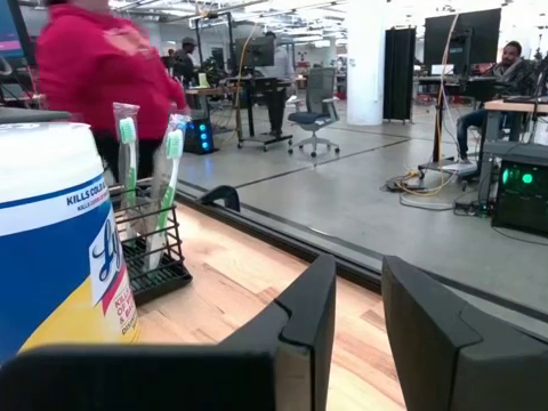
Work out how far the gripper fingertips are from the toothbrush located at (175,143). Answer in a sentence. From the fingertips, the distance to the toothbrush located at (175,143) comes to 34.0cm.
